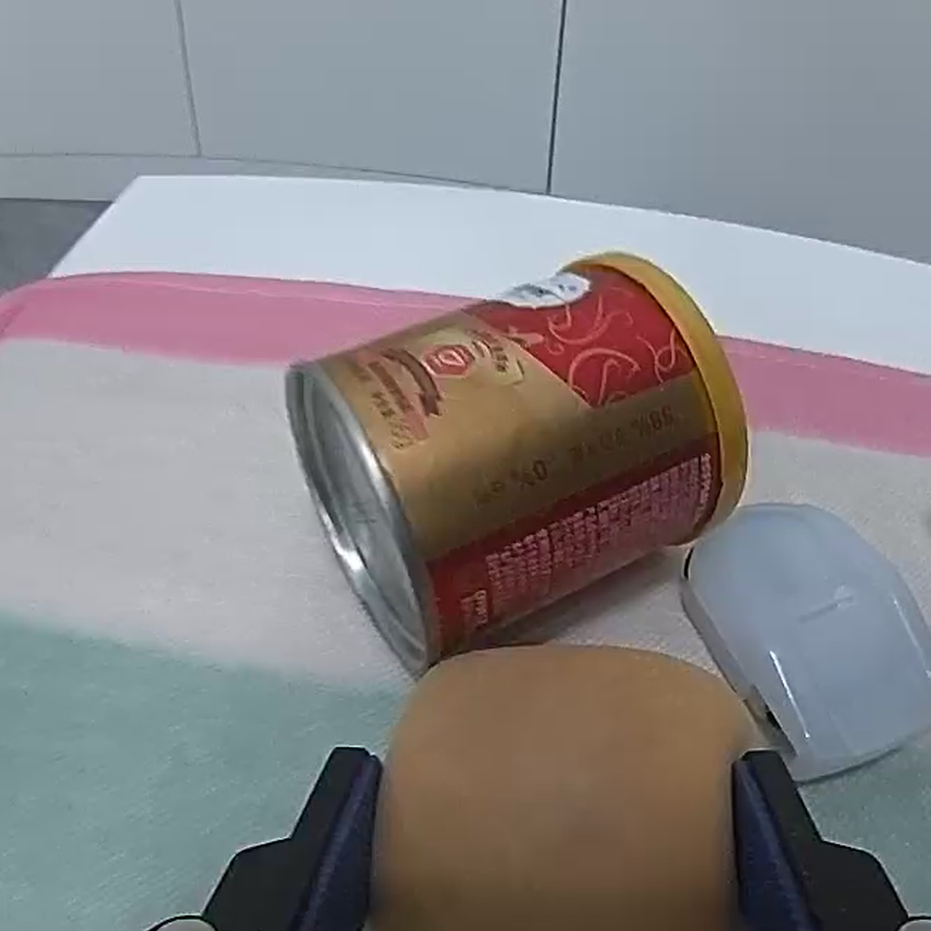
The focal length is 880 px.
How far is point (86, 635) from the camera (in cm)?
15.2
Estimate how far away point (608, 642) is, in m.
0.161
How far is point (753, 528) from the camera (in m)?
0.168
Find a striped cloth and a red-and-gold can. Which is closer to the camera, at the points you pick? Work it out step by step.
Striped cloth: pixel (83, 659), depth ~ 14.9 cm
Red-and-gold can: pixel (502, 454), depth ~ 12.0 cm
Comparison: 12.0 < 14.9
Answer: red-and-gold can
